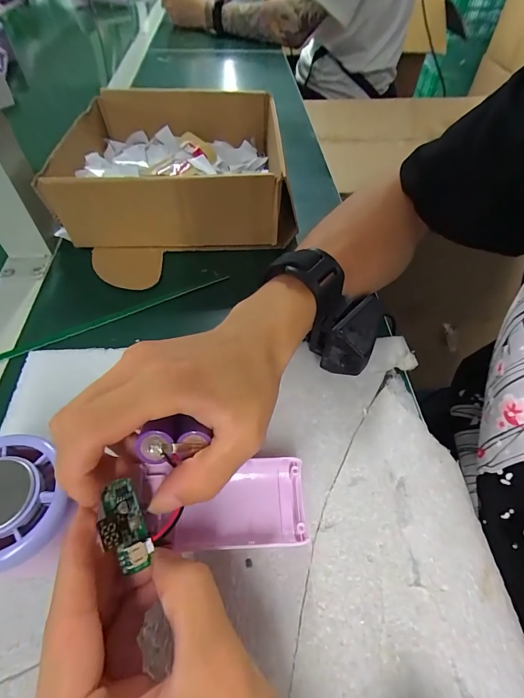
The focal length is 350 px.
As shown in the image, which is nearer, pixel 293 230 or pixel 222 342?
pixel 222 342

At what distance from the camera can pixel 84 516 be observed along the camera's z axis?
0.14 meters

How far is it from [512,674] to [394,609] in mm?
54

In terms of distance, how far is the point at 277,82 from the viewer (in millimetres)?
849

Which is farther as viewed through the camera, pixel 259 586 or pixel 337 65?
pixel 337 65

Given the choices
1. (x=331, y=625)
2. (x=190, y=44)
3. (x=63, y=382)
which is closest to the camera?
(x=331, y=625)

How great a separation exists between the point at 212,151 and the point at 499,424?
39.3 centimetres

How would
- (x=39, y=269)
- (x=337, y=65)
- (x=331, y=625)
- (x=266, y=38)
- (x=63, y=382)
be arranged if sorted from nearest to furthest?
(x=331, y=625) → (x=63, y=382) → (x=39, y=269) → (x=266, y=38) → (x=337, y=65)

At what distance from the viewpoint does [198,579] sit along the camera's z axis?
134 mm

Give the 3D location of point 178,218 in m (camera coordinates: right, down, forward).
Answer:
(-0.076, -0.118, 0.322)

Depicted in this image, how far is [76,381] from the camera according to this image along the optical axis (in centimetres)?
25.1

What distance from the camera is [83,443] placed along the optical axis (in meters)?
0.13

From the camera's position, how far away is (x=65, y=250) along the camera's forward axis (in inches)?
13.74

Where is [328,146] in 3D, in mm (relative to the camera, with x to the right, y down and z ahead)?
(124, -379, 662)

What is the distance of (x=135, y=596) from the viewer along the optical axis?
0.15 m

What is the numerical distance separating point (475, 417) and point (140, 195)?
0.35 metres

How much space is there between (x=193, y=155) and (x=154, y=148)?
0.07 m

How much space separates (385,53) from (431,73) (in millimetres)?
1722

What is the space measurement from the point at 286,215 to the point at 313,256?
10.7 cm

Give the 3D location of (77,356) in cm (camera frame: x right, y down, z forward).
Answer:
(-13.5, 0.6, 26.0)

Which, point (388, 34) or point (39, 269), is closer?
point (39, 269)

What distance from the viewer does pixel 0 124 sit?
0.28 meters

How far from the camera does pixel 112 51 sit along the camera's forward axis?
6.112 feet
